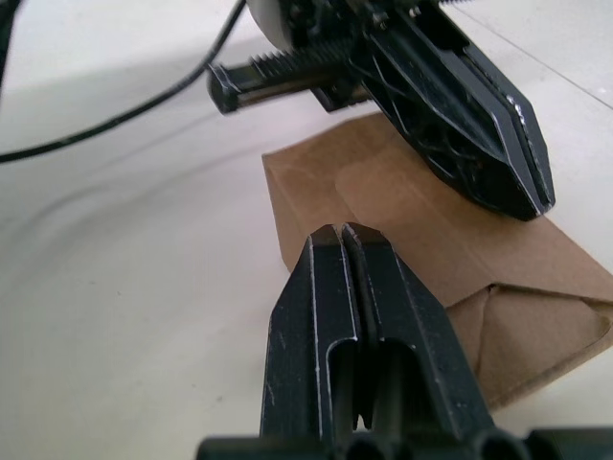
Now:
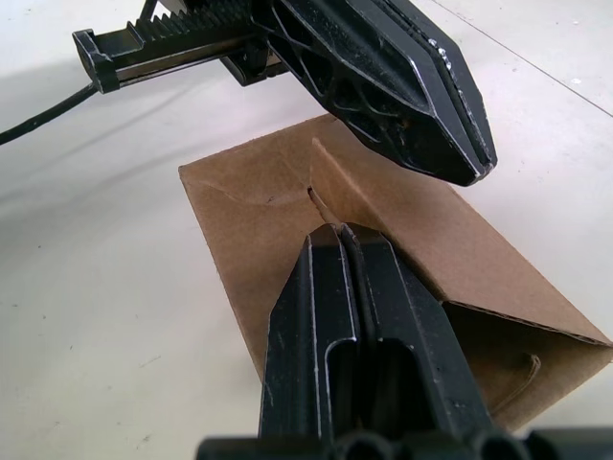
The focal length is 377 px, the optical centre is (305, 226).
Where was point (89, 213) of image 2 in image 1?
[161, 205]
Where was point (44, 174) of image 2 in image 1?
[118, 171]
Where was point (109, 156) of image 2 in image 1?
[175, 155]
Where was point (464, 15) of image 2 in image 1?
[493, 29]
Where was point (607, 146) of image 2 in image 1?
out of view
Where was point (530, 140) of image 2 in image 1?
[559, 144]
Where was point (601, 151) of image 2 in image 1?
out of view
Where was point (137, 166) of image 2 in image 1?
[200, 164]
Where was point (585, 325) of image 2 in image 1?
out of view
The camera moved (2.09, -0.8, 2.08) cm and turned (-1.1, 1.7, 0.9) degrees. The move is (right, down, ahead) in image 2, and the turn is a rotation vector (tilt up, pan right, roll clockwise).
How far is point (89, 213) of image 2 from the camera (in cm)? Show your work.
Match in image 1: (161, 205)
Lens distortion: small
Without the rotation = (161, 205) rotated by (1.1, -1.7, -0.9) degrees = (147, 200)
Shift in x = 147 − 89 = 58 px
Pixels from centre = 147 − 305 = -158 px
Depth = (focal length × move right − pixels from centre × move ahead) / shift = (377 × 2.09 − (-158) × 2.08) / 58 = (787.93 − (-328.64)) / 58 = 1116.57 / 58 = 19.3 cm
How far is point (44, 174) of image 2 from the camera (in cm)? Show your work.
Match in image 1: (118, 171)
Lens distortion: small
Without the rotation = (118, 171) rotated by (1.1, -1.7, -0.9) degrees = (102, 166)
Shift in x = 102 − 44 = 58 px
Pixels from centre = 102 − 305 = -203 px
Depth = (focal length × move right − pixels from centre × move ahead) / shift = (377 × 2.09 − (-203) × 2.08) / 58 = (787.93 − (-422.24)) / 58 = 1210.17 / 58 = 20.9 cm
